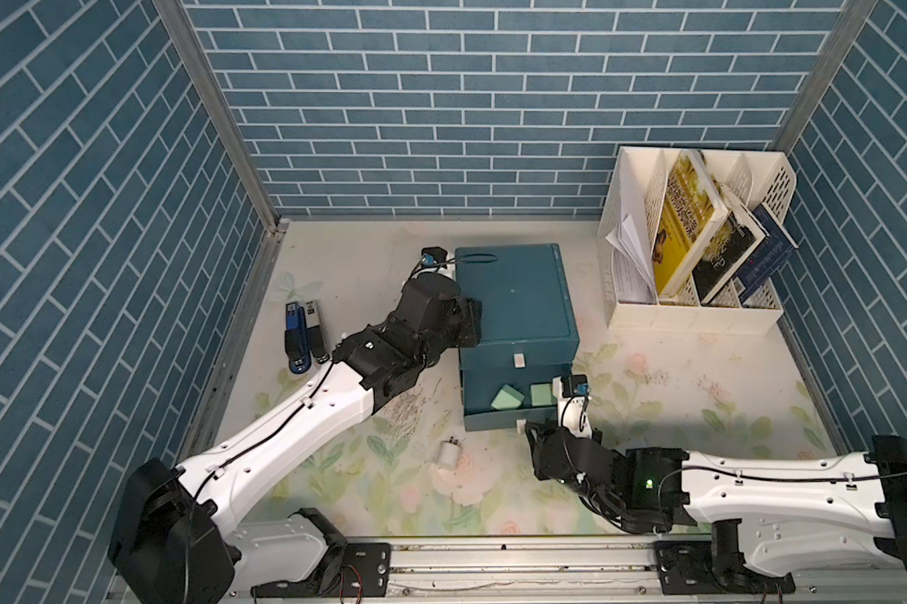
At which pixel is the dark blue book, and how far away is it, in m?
(777, 245), 0.976 m
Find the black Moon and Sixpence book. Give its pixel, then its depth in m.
(739, 234), 0.946 m
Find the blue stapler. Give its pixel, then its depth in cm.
(300, 361), 96.5 cm
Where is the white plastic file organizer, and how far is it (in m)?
(691, 239), 0.944 m
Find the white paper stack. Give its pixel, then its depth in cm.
(633, 266), 87.6 cm
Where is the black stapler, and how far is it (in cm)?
(312, 319), 101.5 cm
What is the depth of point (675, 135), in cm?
109.2
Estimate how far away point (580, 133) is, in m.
1.083
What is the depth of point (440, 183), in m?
1.196
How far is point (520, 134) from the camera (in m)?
1.084
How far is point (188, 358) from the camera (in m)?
0.935
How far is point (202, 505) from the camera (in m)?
0.405
